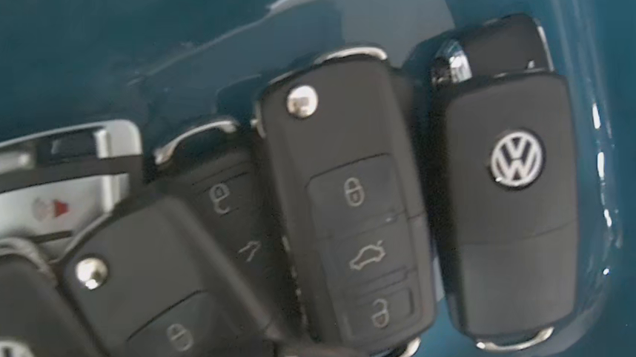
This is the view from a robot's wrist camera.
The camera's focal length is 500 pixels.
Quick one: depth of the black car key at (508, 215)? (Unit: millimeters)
112 mm
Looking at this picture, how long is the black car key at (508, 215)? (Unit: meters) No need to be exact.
0.08 m
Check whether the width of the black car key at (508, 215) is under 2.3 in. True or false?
true
